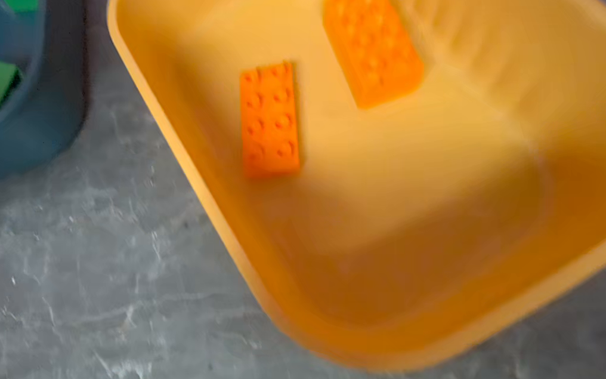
**How far away from the viewer does the surface at column 348, row 68 sit?**
243mm

**How far is the surface at column 557, row 96 from the surface at column 176, row 316?**
206mm

**Is the surface at column 176, row 316 nearer to the camera than the surface at column 198, row 95, or the other way round?**
The surface at column 176, row 316

**Give me the depth of the surface at column 557, row 96.**
210mm

